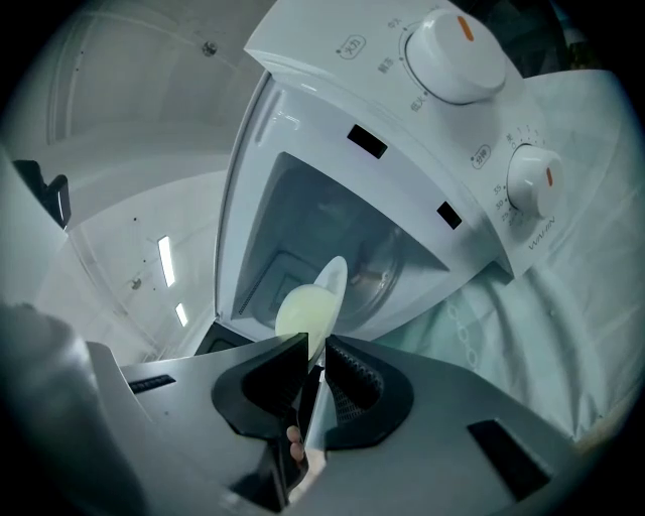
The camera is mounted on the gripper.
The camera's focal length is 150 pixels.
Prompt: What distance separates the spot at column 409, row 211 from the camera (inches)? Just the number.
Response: 4.0

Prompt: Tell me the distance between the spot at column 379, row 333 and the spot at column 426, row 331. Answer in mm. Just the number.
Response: 67

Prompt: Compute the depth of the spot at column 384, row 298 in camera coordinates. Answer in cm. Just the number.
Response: 18.3

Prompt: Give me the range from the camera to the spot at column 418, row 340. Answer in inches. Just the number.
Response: 6.1

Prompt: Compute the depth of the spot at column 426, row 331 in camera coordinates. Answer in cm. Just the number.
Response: 15.1

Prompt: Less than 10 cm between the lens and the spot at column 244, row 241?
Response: No

